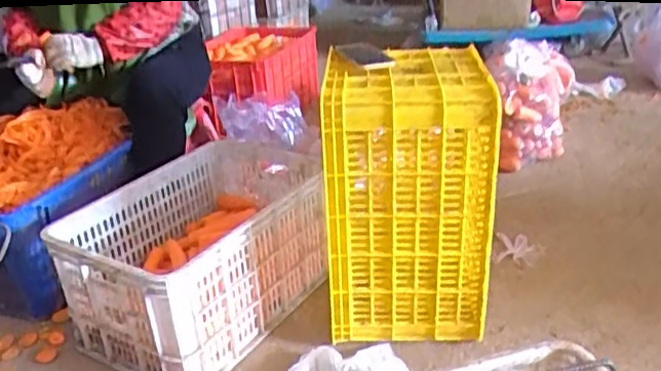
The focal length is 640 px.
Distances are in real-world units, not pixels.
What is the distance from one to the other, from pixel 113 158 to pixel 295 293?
0.554 metres

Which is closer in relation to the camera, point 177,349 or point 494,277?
point 177,349

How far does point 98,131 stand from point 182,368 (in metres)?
0.713

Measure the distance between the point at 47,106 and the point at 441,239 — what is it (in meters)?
1.261

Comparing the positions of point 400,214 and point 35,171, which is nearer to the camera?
point 400,214

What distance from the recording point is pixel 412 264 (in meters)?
1.177

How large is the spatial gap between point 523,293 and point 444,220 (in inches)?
14.05

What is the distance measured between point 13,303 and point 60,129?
59.4 centimetres

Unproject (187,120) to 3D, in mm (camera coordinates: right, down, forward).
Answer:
(-381, -174, 1701)

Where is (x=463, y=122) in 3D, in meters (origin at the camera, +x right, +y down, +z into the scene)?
(0.220, -0.105, 1.059)

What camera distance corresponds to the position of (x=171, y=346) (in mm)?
1132

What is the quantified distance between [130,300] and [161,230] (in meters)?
0.330

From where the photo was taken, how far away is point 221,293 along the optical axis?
119.3 cm

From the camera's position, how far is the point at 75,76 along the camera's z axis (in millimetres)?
1854

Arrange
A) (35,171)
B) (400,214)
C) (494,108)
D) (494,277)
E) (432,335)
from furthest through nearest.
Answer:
(35,171) → (494,277) → (432,335) → (400,214) → (494,108)

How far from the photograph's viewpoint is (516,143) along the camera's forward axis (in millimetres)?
1851

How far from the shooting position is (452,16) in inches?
112.19

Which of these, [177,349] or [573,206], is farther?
[573,206]

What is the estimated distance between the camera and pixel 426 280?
1.195 meters

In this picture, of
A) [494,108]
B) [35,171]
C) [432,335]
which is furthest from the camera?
[35,171]

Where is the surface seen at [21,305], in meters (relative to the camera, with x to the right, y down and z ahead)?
(-0.673, 0.262, 1.389)

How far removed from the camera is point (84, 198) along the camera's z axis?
1367mm

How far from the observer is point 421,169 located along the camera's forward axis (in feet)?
3.490
